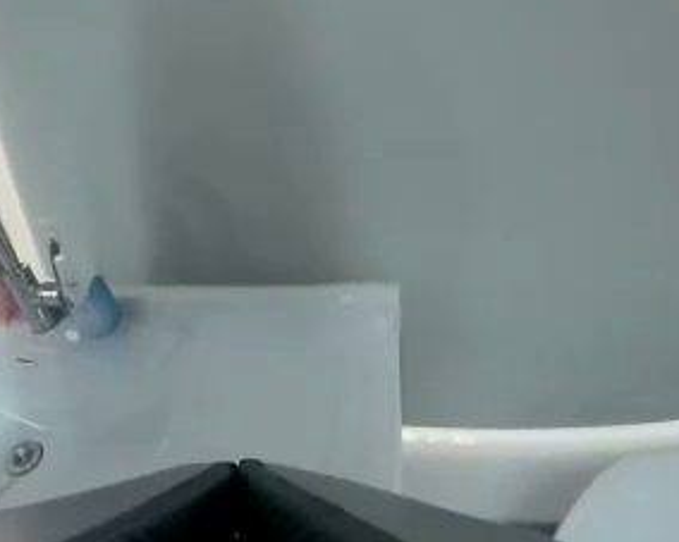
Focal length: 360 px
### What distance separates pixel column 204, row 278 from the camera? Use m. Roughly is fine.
0.61 metres.

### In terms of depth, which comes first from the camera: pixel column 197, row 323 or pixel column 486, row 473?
Pixel column 197, row 323.

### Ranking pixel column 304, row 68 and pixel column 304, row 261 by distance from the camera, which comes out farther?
Pixel column 304, row 261.

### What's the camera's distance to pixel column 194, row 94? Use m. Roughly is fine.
0.47 metres.

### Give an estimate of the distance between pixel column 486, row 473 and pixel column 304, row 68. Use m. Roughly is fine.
0.71 metres.

